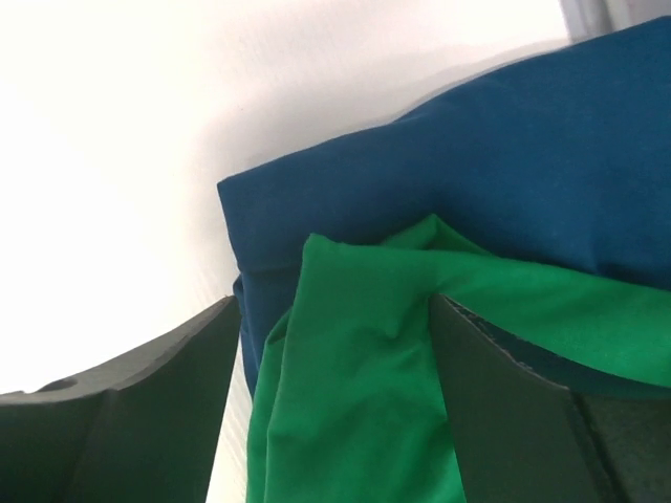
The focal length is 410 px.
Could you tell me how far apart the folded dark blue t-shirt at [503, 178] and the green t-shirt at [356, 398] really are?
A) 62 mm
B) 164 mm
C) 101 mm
C
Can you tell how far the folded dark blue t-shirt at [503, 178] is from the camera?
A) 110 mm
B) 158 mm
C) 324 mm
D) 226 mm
B
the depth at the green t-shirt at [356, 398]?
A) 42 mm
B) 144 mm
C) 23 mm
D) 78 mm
B
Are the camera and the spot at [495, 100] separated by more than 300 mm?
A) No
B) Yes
A
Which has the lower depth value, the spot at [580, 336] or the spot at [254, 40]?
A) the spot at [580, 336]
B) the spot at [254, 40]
A
